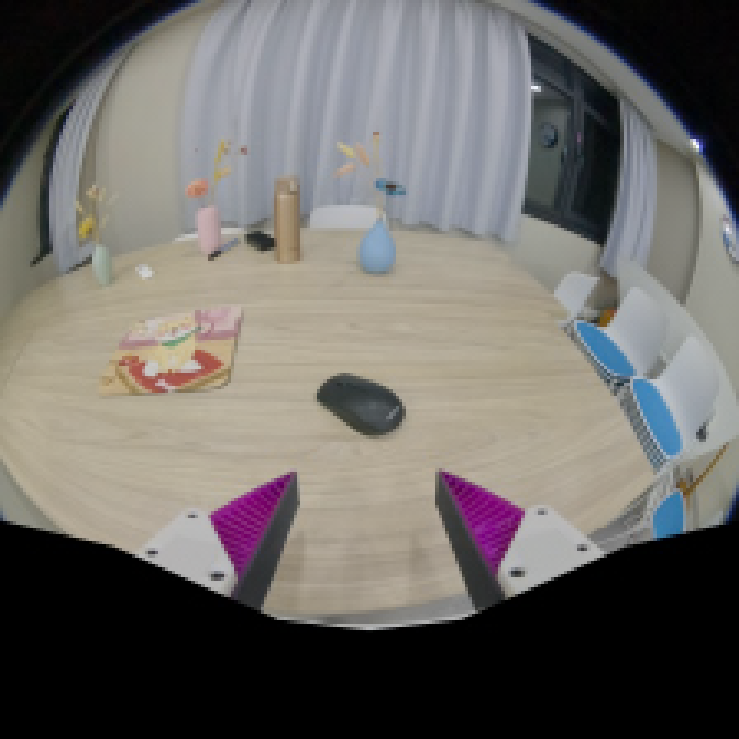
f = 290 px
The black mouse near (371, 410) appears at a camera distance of 31.8 cm.
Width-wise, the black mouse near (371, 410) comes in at 5.3 cm.
